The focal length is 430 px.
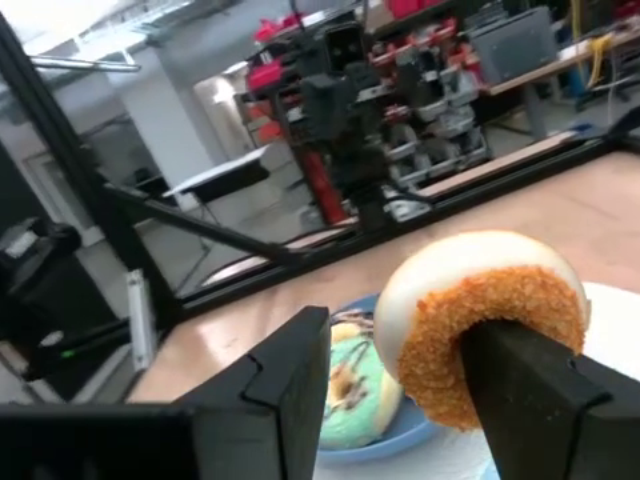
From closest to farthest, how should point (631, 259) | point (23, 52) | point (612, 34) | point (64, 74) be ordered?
point (631, 259) < point (23, 52) < point (612, 34) < point (64, 74)

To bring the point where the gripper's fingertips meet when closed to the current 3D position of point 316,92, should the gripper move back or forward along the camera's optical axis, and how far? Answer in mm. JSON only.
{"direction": "forward", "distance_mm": 318}

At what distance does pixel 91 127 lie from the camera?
13.971 feet

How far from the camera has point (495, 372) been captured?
8.2 cm

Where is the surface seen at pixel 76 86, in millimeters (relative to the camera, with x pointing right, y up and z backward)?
(-2259, 1435, -4185)

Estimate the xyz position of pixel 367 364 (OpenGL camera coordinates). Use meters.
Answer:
(0.035, -0.090, -0.309)

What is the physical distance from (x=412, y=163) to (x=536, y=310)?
2157 mm

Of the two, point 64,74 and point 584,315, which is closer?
point 584,315

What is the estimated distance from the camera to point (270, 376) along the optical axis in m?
0.067

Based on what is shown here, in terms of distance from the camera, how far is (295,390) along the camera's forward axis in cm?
6.8

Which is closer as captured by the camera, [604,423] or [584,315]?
[604,423]

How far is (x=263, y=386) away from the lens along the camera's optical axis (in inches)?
2.51

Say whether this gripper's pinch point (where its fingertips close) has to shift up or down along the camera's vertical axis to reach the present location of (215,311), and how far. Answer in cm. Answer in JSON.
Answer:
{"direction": "down", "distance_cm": 9.5}

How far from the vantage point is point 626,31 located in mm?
1904

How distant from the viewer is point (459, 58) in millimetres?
1941

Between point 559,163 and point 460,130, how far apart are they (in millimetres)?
1512

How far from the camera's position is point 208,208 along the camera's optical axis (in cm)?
340.0

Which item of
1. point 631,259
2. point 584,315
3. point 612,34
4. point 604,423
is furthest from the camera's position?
point 612,34

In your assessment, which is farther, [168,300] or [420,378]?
[168,300]

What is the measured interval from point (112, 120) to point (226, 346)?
172.46 inches

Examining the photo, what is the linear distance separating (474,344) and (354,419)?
21.5 centimetres

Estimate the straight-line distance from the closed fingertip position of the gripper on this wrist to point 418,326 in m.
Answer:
0.018

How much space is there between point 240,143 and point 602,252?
4221 millimetres

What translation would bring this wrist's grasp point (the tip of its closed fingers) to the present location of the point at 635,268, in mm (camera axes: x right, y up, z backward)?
(253, -5, -242)

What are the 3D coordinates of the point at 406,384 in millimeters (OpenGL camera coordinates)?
(20, -33, -98)

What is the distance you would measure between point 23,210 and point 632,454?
3.045 metres

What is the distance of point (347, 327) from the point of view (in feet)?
1.232
